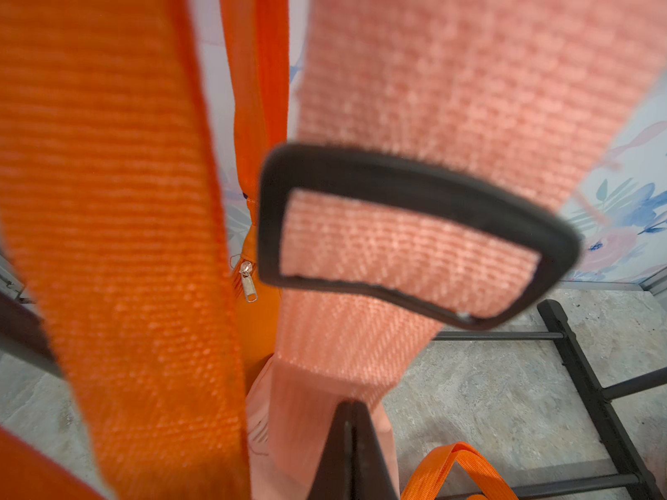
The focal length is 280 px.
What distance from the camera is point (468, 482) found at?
31.7 centimetres

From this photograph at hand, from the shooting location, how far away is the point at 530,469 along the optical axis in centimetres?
34.0

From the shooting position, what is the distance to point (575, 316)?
1.642ft

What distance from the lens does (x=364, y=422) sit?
80 mm

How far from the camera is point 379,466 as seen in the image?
65 mm

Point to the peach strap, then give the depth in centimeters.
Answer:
(434, 86), 4.4 centimeters

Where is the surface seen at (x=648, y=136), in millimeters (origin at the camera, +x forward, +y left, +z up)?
(334, -405, 137)

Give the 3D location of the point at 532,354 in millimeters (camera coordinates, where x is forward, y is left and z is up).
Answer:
(439, -331, -162)

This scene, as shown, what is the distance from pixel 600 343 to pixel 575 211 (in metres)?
0.240

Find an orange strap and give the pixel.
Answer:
[109, 216]

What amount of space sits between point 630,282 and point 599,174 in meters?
0.412

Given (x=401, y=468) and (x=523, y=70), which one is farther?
(x=401, y=468)

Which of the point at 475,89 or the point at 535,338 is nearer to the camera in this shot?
the point at 475,89

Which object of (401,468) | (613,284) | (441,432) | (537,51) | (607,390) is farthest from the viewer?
(613,284)

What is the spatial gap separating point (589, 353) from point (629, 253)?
0.226 metres

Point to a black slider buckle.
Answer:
(412, 233)

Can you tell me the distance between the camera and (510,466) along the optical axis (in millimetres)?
338

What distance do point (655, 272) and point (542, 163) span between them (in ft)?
2.834

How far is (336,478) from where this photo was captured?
0.199 ft

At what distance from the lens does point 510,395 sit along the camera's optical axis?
393 mm
